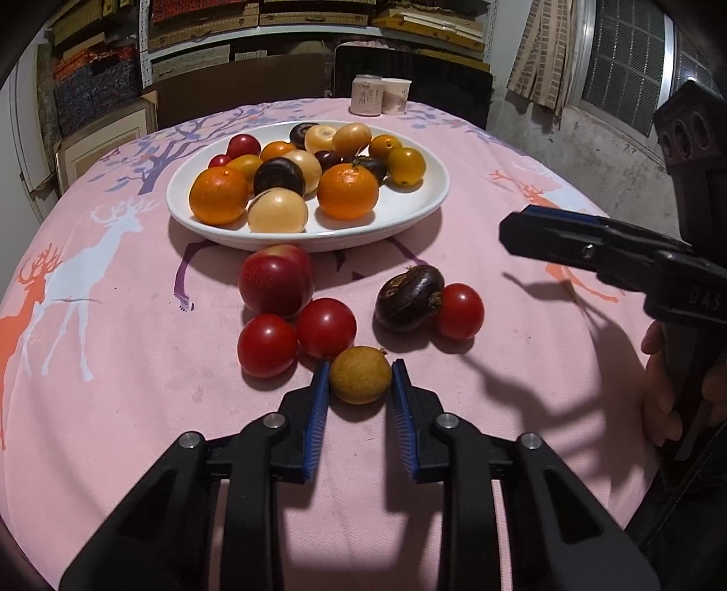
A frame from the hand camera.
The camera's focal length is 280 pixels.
Input: Depth of the white plate from the viewer (meters)? Format: JSON
Output: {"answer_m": 0.173}
Input: the small brown fruit, width
Give it in meters. Format: JSON
Output: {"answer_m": 0.026}
Input: Give the depth of the pink tablecloth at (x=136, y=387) relative to the camera. Give it in meters. Format: JSON
Output: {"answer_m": 0.110}
Input: Distance between the white plate at (x=423, y=214) and the pink tablecloth please
Give it in meters. Format: JSON
Output: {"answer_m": 0.202}
